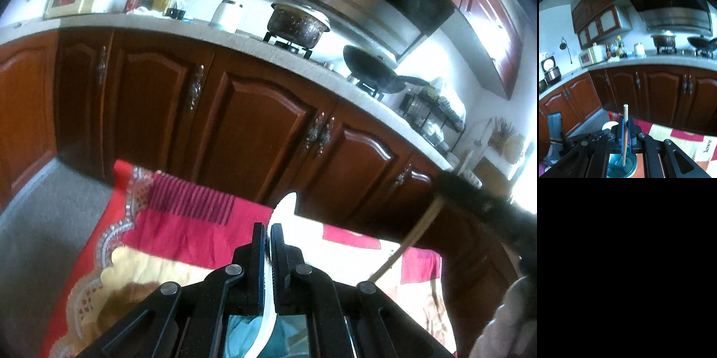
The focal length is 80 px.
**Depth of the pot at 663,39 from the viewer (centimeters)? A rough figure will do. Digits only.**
59

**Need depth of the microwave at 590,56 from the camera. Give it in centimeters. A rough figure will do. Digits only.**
120

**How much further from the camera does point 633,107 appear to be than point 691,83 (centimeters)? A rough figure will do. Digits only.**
47

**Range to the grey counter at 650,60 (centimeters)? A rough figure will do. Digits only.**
58

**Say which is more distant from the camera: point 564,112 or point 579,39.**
point 579,39

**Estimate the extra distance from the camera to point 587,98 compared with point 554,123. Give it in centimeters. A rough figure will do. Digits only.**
105

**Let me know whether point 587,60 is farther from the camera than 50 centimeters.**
yep

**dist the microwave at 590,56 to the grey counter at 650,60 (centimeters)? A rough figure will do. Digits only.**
104

